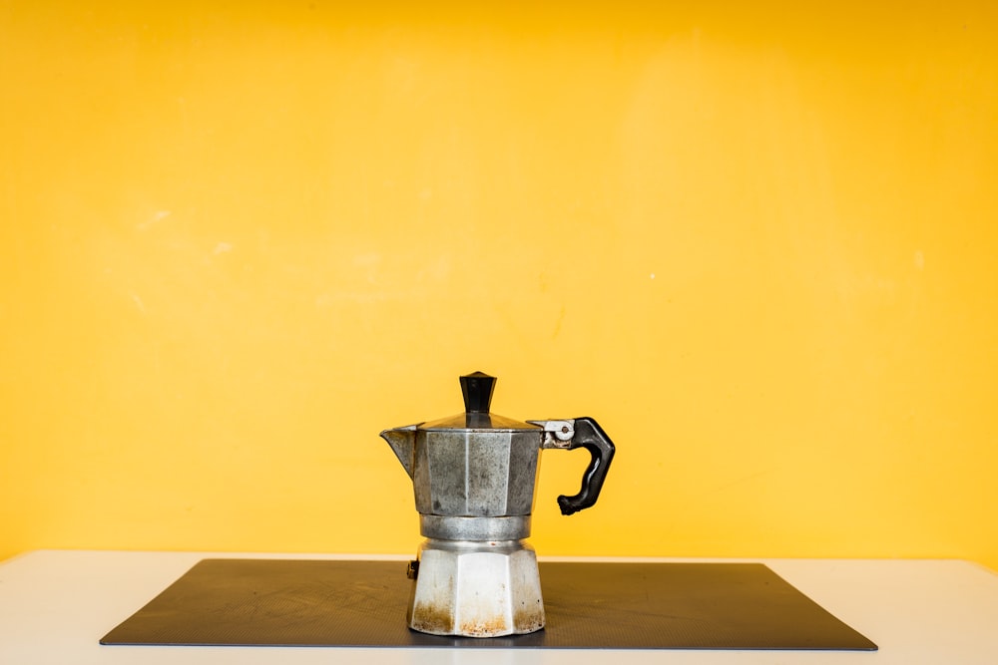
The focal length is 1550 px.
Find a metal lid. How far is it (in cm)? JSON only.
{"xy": [478, 410], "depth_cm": 100.5}
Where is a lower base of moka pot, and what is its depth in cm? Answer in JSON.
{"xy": [476, 588], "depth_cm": 97.7}
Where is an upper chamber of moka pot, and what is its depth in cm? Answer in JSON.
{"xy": [474, 460], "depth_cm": 97.7}
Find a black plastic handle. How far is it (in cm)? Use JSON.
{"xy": [595, 467], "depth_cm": 101.1}
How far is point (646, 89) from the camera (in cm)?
129.4
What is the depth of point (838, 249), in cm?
129.2
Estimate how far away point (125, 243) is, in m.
1.27
